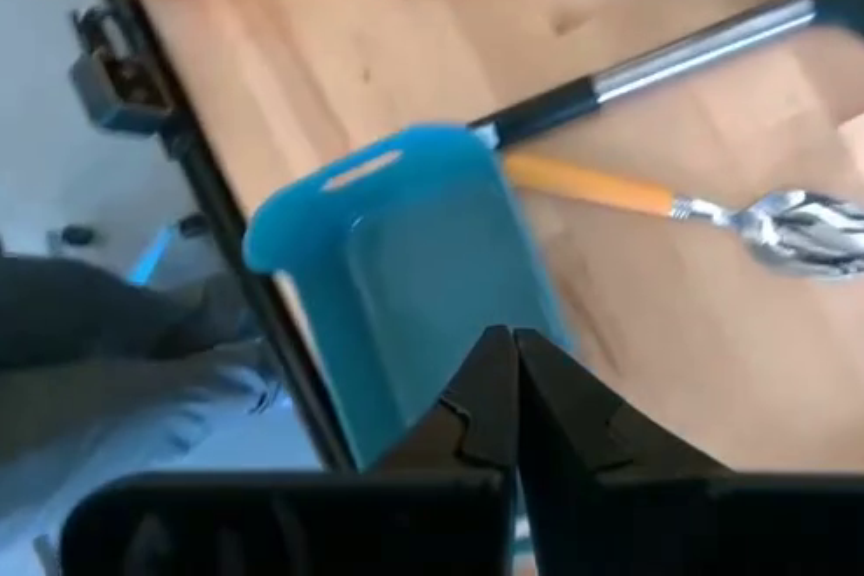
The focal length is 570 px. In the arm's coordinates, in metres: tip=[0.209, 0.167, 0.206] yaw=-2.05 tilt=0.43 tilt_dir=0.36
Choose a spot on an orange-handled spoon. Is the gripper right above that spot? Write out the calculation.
Orange-handled spoon: at (728, 217)
Where the gripper would land: (611, 263)
Gap right in the picture ~ 0.059 m
Gap up in the picture ~ 0.026 m
Picture right, in the arm's axes = (cos(yaw), sin(yaw)) = (cos(-2.05), sin(-2.05)) = (-0.461, -0.887)
Picture up, in the arm's axes = (-sin(yaw), cos(yaw)) = (0.887, -0.461)
Move = gap right * picture right + gap up * picture up = 0.059 * (-0.461, -0.887) + 0.026 * (0.887, -0.461) = (-0.004, -0.064) m
Goal = tip + move = (0.209, 0.167) + (-0.004, -0.064) = (0.205, 0.103) m
Length of the move = sqrt((-0.004)**2 + (-0.064)**2) = 0.064 m
Lined up (within 0.02 m)? 0.064 >= 0.02, so no
